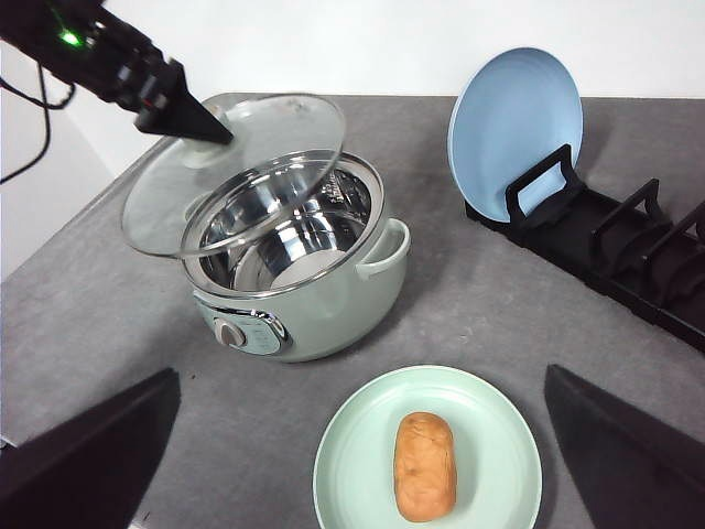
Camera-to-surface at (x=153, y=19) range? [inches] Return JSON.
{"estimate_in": 42.7}
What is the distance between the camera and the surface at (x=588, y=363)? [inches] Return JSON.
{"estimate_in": 19.4}
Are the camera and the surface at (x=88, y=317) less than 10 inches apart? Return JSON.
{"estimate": false}
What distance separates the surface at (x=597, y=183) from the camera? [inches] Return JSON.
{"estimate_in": 25.7}
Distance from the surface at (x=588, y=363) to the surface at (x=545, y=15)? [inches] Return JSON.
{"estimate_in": 20.7}
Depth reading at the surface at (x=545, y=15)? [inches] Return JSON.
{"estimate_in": 29.0}
